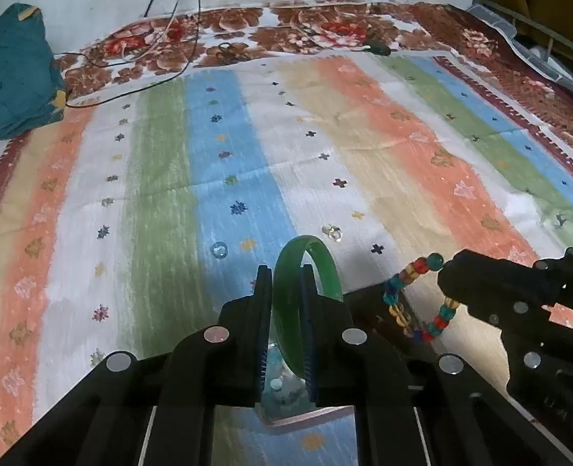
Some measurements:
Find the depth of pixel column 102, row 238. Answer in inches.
Maybe 14.3 in.

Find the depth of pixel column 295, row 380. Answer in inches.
Maybe 10.4 in.

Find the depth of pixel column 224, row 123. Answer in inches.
Maybe 20.7 in.

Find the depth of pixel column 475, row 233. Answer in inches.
Maybe 14.7 in.

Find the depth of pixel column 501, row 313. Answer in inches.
Maybe 4.2 in.

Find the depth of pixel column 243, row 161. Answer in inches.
Maybe 18.1 in.

